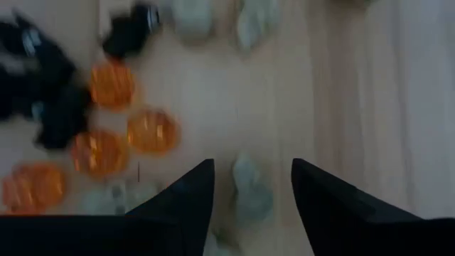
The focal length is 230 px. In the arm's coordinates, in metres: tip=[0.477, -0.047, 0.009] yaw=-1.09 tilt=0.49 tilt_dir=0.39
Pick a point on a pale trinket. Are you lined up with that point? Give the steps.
Pale trinket: at (249, 193)
Going straight down, the gripper lands at: (246, 167)
Error right in the image ≈ 0.001 m
Error up in the image ≈ -0.013 m
Image right, in the arm's axes = (cos(yaw), sin(yaw)) = (cos(-1.09), sin(-1.09)) = (0.462, -0.887)
Image up, in the arm's axes = (-sin(yaw), cos(yaw)) = (0.887, 0.462)
Move = error right × image right + error up × image up = 0.001 × (0.462, -0.887) + (-0.013) × (0.887, 0.462) = (-0.011, -0.007) m
Goal = tip + move = (0.477, -0.047) + (-0.011, -0.007) = (0.466, -0.054) m
Distance to move = √((-0.011)² + (-0.007)²) = 0.013 m
Lined up (within 0.02 m)? 0.013 < 0.02, so yes
